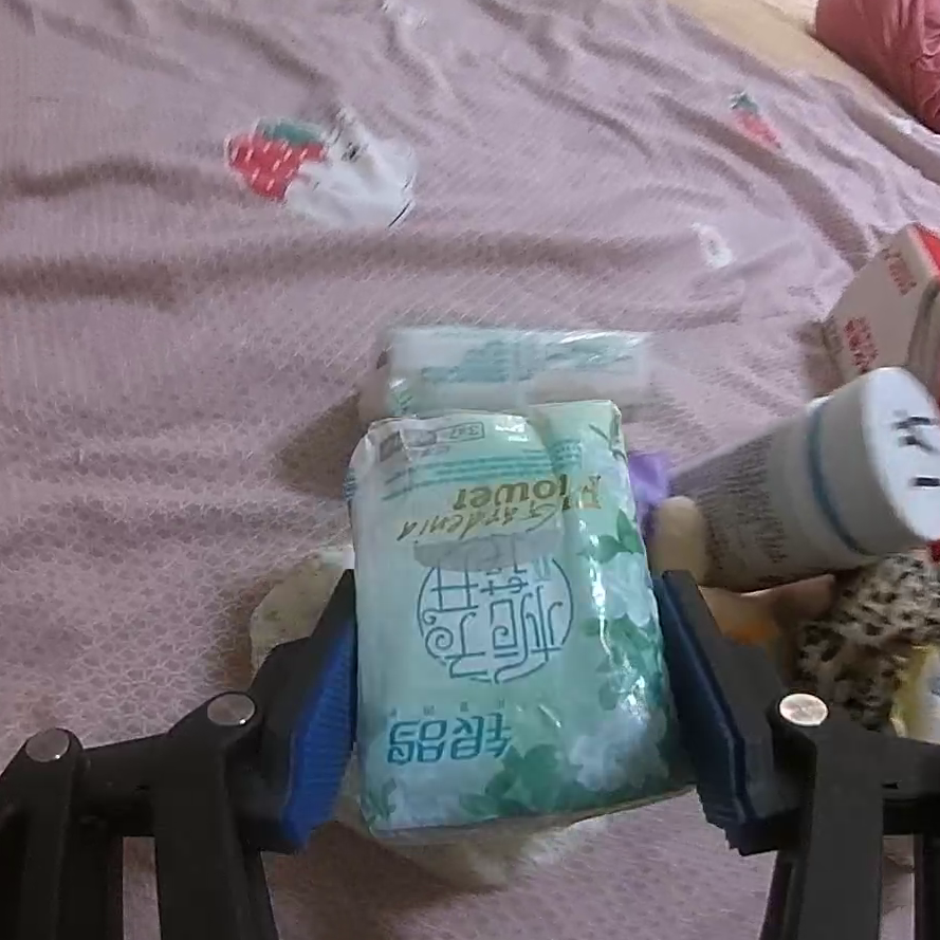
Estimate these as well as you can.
How far away does the mauve bedsheet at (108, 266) sit from the point where this was shot? Estimated at 0.185m.
How far away does the pale green tissue pack sit from the point where this was shot? Estimated at 0.104m.
Teleop here, how wide is the pale green tissue pack so I can set the jaws? roughly 0.046m
